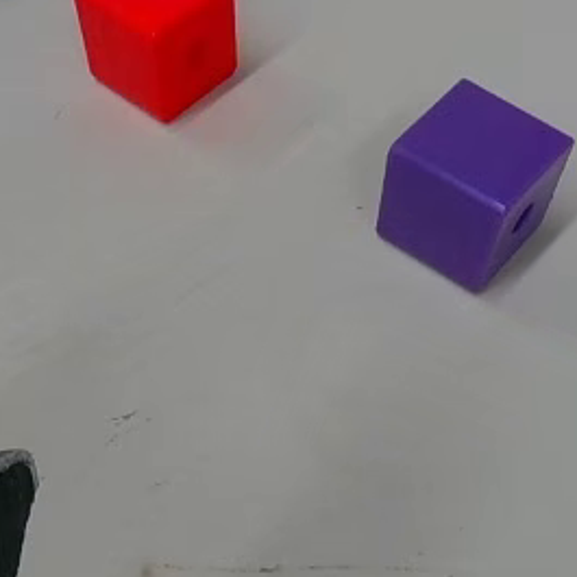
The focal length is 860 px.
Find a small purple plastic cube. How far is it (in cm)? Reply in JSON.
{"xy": [473, 170], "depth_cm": 17.1}
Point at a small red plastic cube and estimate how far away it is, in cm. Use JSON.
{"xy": [153, 7], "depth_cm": 20.0}
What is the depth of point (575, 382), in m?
0.176
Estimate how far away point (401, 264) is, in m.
0.194
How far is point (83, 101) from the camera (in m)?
0.225
